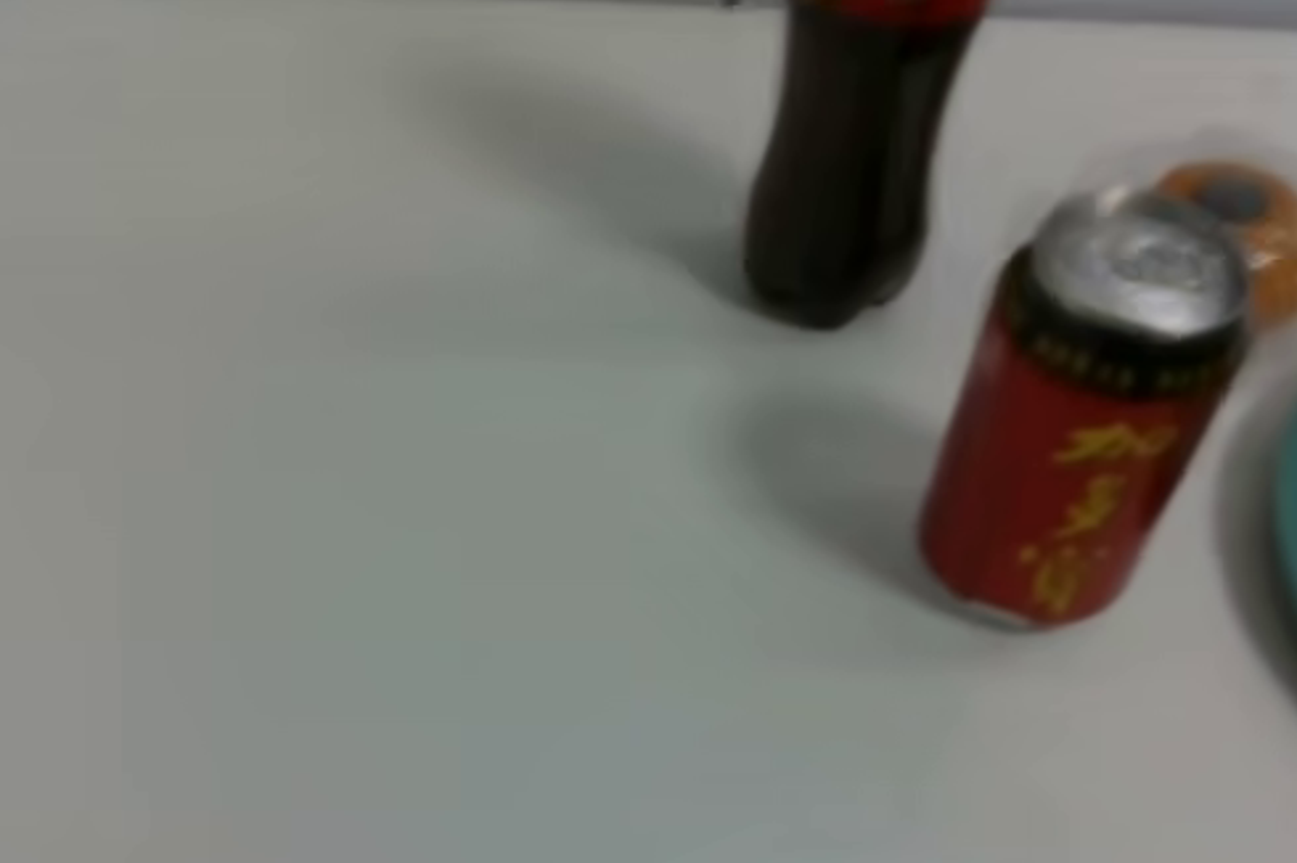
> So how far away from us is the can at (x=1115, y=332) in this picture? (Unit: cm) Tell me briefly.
The can at (x=1115, y=332) sits about 38.4cm away.
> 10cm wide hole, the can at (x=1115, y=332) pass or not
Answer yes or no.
Yes
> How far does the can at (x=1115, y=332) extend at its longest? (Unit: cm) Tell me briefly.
Around 12.1cm long.
